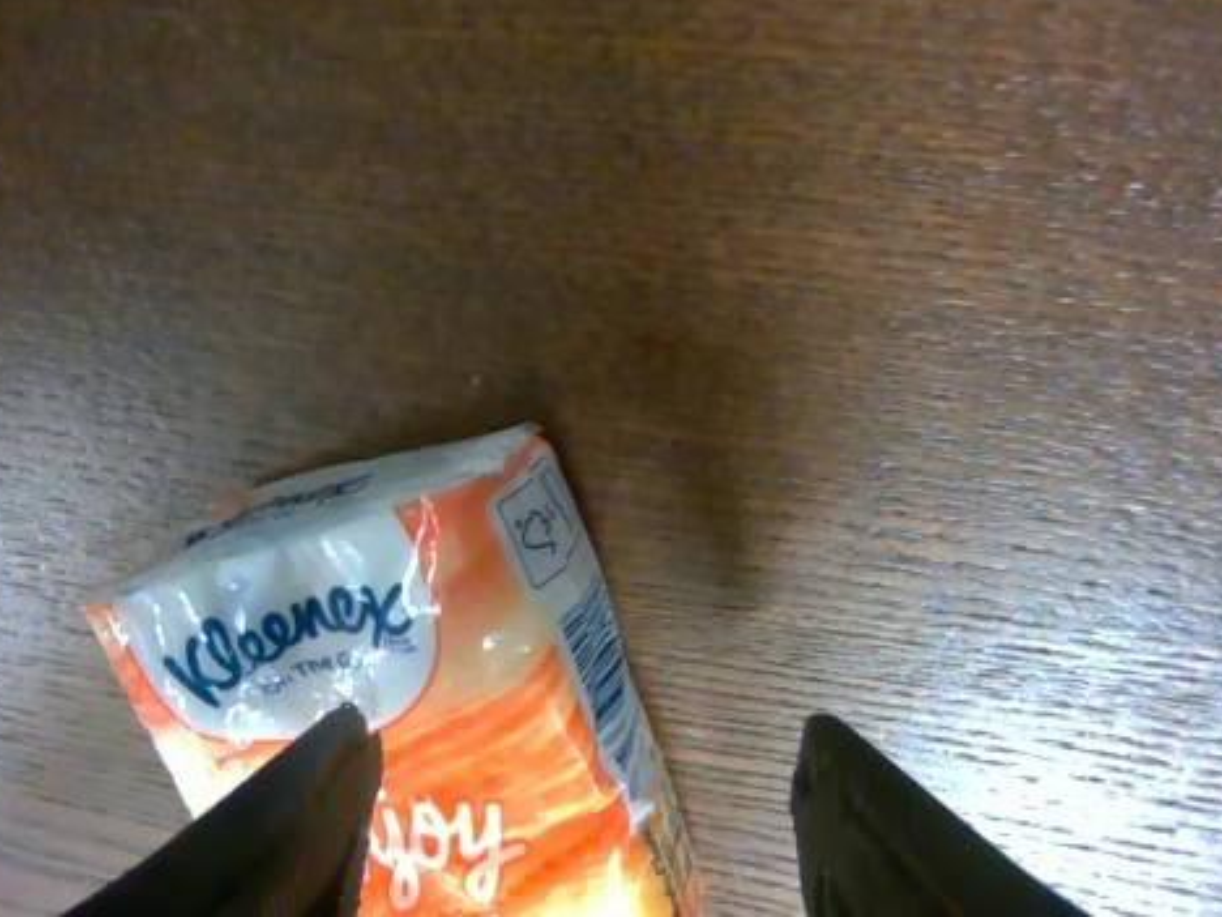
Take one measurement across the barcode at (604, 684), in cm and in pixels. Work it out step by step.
Real size ≈ 2.2 cm
Edges: (582, 600), (628, 775)
Apparent size = √((628 − 582)² + (775 − 600)²) = 181 px
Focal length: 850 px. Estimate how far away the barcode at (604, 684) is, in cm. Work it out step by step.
Depth = focal length × real size / apparent size = 850 × 2.2 / 181 = 10.3 cm
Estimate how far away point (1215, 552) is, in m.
0.098
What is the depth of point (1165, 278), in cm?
9.0
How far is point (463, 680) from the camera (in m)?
0.093
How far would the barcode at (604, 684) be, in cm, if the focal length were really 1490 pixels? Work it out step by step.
Depth = focal length × real size / apparent size = 1490 × 2.2 / 181 = 18.1 cm
